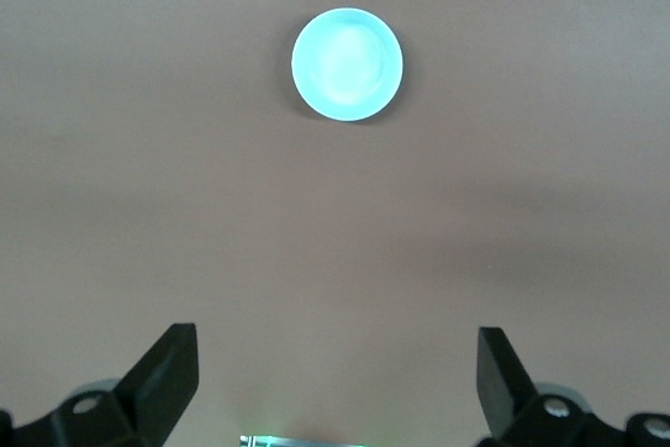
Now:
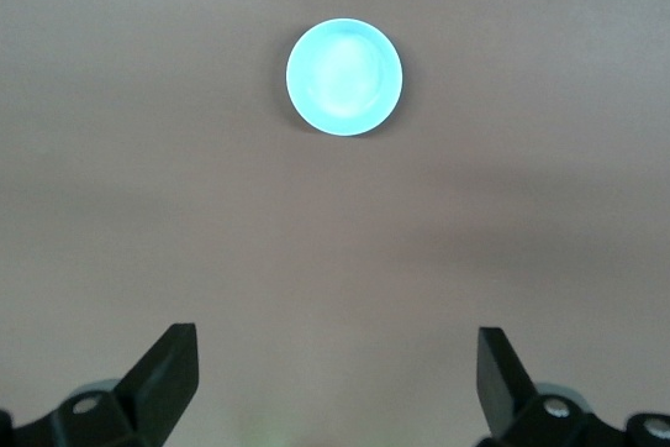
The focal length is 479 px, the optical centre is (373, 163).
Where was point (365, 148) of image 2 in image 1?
[366, 135]
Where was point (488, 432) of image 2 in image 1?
on the gripper
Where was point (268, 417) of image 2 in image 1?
[266, 400]
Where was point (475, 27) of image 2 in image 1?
[474, 20]
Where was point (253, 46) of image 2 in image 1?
[260, 34]
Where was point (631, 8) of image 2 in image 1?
[623, 3]
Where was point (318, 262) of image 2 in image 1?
[319, 246]
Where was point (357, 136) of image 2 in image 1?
[358, 122]
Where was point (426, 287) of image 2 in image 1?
[423, 272]
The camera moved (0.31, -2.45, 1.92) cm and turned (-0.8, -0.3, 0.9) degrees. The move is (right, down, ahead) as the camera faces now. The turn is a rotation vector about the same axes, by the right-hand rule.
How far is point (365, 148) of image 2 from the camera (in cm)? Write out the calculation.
Match in image 1: (366, 135)
Lens distortion: small
Corrected for the turn = (366, 135) rotated by (0.8, 0.3, -0.9) degrees = (368, 128)
Disparity in y = 128 - 148 = -20 px
Pixels from centre = 128 - 163 = -35 px
Depth = (focal length * move down - pixels from centre * move ahead) / disparity = (479 * (-2.45) - (-35) * 1.92) / (-20) = (-1173.55 - (-67.2)) / (-20) = -1106.35 / (-20) = 55.3 cm
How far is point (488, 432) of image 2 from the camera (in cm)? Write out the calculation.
Match in image 1: it moves with the camera, so can't triangulate
Estimated depth ~ 66.3 cm
